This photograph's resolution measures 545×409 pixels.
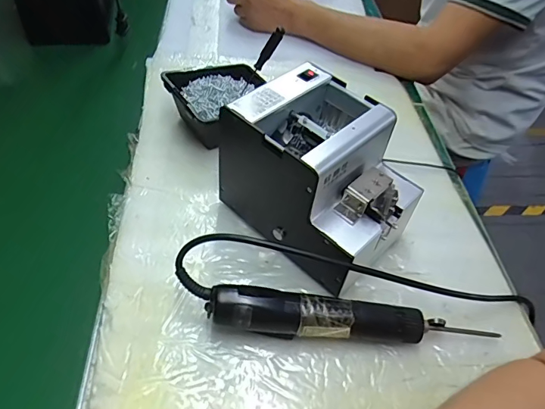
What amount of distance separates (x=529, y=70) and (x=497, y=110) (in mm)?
96

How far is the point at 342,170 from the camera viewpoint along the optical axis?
0.402m

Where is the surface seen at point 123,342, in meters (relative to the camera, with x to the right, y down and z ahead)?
(-0.135, 0.126, 0.399)

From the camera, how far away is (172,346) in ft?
1.317

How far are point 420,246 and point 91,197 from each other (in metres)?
0.477

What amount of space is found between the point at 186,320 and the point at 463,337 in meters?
0.270

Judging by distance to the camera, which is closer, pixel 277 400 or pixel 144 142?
pixel 277 400

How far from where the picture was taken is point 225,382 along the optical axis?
1.266 ft

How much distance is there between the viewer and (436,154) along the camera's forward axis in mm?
610

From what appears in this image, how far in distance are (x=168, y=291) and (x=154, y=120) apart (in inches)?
10.95

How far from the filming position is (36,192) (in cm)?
67.7

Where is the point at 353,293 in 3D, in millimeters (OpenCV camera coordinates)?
(87, 95, 467)

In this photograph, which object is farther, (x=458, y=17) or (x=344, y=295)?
(x=458, y=17)

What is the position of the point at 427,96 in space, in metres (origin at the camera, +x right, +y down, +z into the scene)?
(0.319, -0.222, 0.903)

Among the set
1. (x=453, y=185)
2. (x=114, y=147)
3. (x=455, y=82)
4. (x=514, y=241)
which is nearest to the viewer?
(x=453, y=185)

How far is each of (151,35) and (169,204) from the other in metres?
0.462

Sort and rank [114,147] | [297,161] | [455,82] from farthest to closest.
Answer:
1. [455,82]
2. [114,147]
3. [297,161]

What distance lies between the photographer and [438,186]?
1.877 ft

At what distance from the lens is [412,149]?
2.025 ft

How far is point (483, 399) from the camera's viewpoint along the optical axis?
30.6cm

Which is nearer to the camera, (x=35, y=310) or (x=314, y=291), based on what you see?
(x=314, y=291)

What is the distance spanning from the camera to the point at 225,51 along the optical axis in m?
0.768

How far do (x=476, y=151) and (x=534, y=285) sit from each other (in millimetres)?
740
